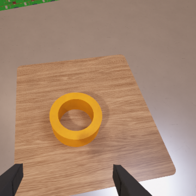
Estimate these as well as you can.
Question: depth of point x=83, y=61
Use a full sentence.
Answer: In this image, the depth of point x=83, y=61 is roughly 50.5 centimetres.

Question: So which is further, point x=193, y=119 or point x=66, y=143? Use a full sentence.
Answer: Of point x=193, y=119 and point x=66, y=143, the camera is farther from point x=193, y=119.

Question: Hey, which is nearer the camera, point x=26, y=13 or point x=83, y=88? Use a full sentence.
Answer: Weighing point x=26, y=13 against point x=83, y=88 for camera distance, the nearer is point x=83, y=88.

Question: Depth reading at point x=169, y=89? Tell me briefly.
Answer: The depth at point x=169, y=89 is 48.3 centimetres.

